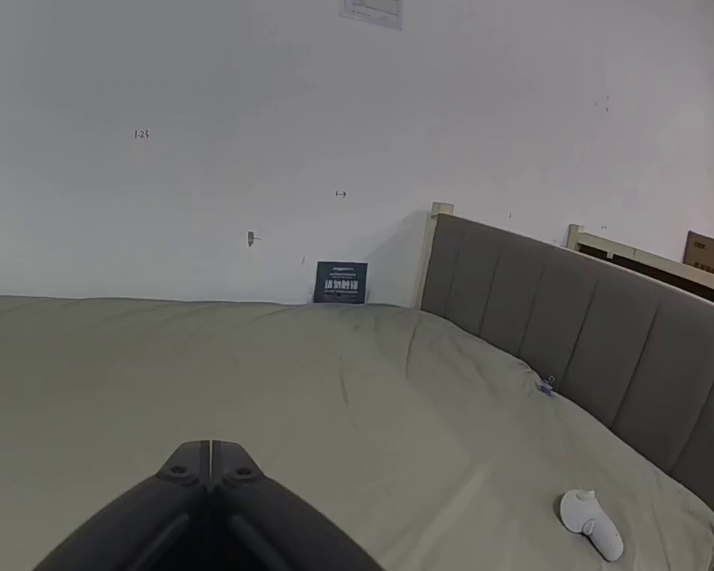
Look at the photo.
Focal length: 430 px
(1) Check: the point at (392, 463) nearer than 1 m to camera?
Solution: Yep
(2) Need depth of the point at (433, 432) from the camera. I need it in meters. A rough figure will do. Just the number.
Solution: 0.71
(3) Does the gap between the lens and the point at (460, 563) exceed 0.6 m?
Solution: Nope
(4) Is it the case that the point at (463, 249) is closer to the camera than the point at (344, 394)?
Solution: Nope
(5) How far would I have to move to get from the point at (463, 249) to the point at (392, 463) in a straight line? I need it in meters. A rough figure will do. Just the number.
Solution: 0.76
(6) What's the z-distance of the point at (317, 28) from the camera? I need it in meters. A rough figure will do. Just the number.
Solution: 1.12
(7) i need the depth for the point at (215, 151)
I need it in meters. A rough figure will do. Just the number.
Solution: 1.09
